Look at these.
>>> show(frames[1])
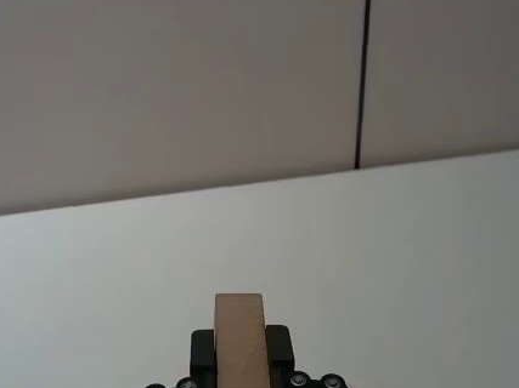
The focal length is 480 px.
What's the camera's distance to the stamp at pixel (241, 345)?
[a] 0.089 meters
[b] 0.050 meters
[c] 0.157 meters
c
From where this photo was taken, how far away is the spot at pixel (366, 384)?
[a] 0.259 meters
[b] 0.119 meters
a
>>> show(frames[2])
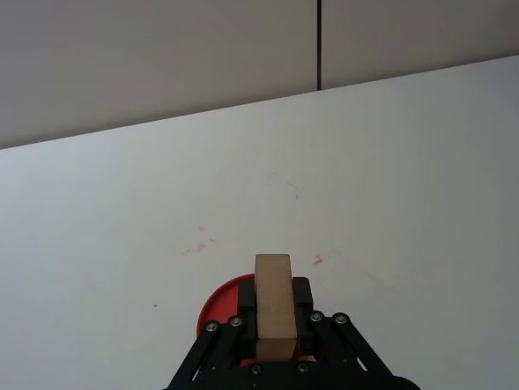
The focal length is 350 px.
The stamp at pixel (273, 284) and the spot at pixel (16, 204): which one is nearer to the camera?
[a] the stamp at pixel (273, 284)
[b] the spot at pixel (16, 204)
a
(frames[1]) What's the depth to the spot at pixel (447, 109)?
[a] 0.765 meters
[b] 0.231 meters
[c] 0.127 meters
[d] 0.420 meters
d
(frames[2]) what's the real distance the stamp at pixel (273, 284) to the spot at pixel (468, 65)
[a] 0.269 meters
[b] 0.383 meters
b
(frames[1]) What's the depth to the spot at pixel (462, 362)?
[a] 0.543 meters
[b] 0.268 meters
b
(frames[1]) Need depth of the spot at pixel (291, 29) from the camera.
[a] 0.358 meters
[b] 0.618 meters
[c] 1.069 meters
a
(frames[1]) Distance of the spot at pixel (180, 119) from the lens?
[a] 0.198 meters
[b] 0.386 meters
b
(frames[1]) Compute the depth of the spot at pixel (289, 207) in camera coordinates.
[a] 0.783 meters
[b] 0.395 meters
b
